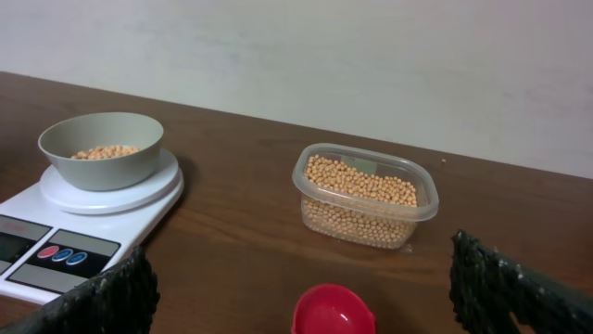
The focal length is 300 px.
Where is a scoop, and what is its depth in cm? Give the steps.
Position in the image: (332, 312)
Endpoints: (296, 308), (368, 308)
Size in the image = 368 - 296 = 72 px
Physical size ≈ 5.7 cm
Distance = focal length × physical size / size in the image = 300 × 5.7 / 72 = 23.8 cm
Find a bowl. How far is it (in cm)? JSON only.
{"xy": [106, 129], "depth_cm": 37.3}
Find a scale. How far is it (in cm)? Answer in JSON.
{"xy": [72, 228], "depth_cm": 28.9}
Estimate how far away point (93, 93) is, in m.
0.644
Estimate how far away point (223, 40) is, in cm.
57.3
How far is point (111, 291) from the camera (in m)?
0.080
